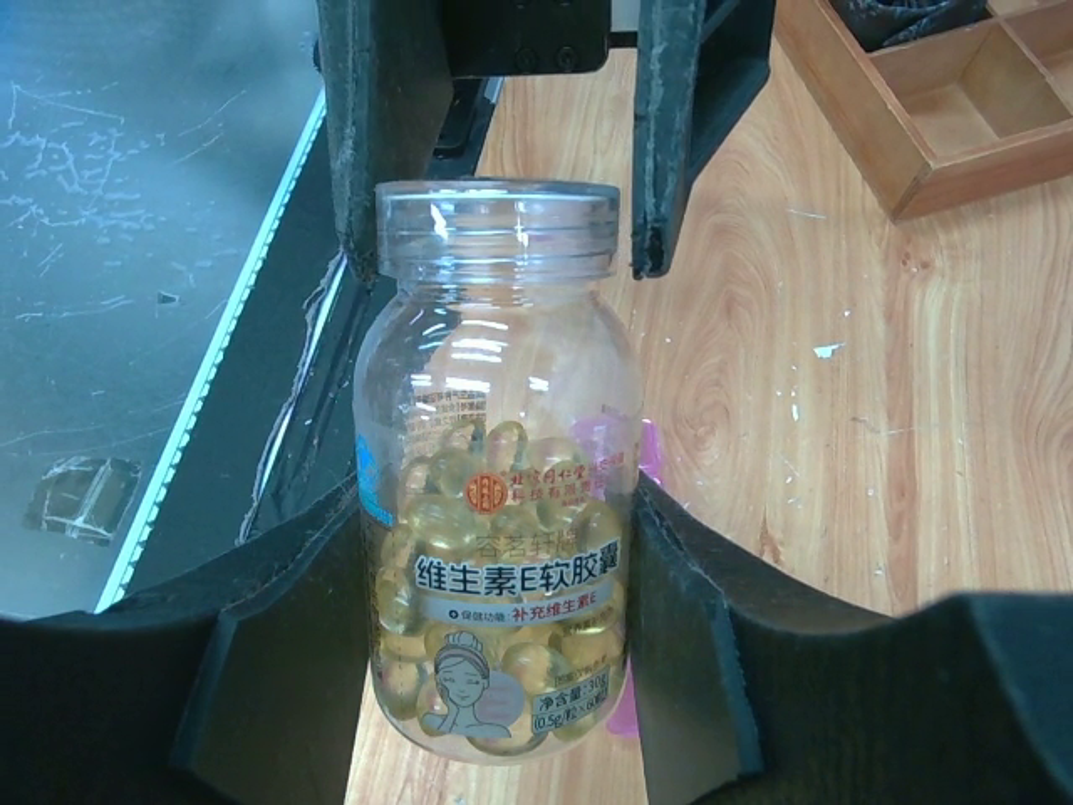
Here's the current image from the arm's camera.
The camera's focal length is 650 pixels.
the bottle seen at <497, 378> est. width (millimeters) = 46
real length of the bottle seen at <497, 378> (millimeters) = 92
